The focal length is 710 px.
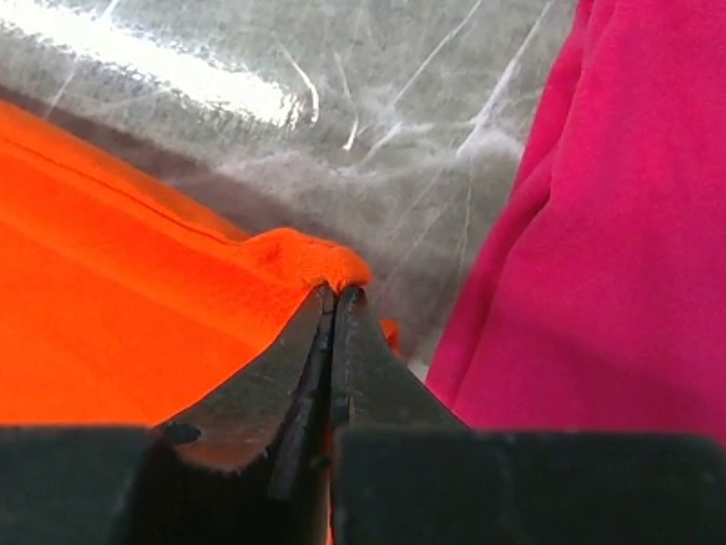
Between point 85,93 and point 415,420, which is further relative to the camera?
point 85,93

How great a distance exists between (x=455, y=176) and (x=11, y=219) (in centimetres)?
14.4

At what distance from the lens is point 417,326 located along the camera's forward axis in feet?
0.730

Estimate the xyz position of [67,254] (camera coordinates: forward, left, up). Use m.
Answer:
(0.229, 0.095, 0.006)

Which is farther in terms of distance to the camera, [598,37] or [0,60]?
[0,60]

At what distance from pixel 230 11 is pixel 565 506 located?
21.3 cm

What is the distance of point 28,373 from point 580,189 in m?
0.183

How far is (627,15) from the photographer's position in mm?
169

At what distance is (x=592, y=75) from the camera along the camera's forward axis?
17.7 cm

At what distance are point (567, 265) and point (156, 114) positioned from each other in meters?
0.134

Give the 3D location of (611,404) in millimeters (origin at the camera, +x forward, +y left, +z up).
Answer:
(188, -64, -34)

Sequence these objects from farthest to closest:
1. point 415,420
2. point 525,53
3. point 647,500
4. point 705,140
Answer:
point 525,53 → point 705,140 → point 415,420 → point 647,500

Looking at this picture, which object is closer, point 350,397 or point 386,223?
point 350,397

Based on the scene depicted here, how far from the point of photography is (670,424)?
184mm

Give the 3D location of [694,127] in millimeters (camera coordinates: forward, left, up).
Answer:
(178, -84, 37)

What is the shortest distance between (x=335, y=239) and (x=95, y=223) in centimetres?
7.6

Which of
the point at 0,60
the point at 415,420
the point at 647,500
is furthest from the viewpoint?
the point at 0,60

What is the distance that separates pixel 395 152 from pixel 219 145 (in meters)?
0.056

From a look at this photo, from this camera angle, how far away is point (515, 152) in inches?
8.36

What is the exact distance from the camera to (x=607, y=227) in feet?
0.606

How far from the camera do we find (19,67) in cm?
22.8

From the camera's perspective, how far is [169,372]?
0.751 ft

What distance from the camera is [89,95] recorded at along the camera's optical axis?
0.227 meters
